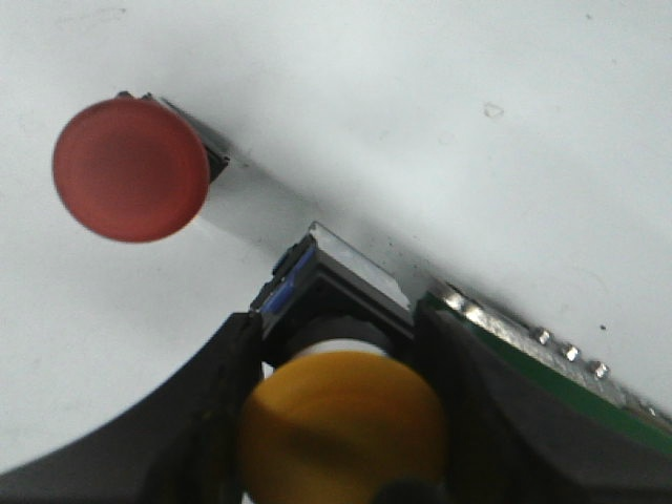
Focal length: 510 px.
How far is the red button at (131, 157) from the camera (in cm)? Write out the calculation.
True size ≈ 3.6 cm
Endpoints: (131, 98), (131, 240)
Size in the image = 240 − 98 = 142 px
Distance = focal length × true size ÷ size in the image = 510 × 3.6 ÷ 142 = 12.9 cm
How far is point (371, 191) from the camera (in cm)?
21.9
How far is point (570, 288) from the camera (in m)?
0.246
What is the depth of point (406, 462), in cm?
9.1
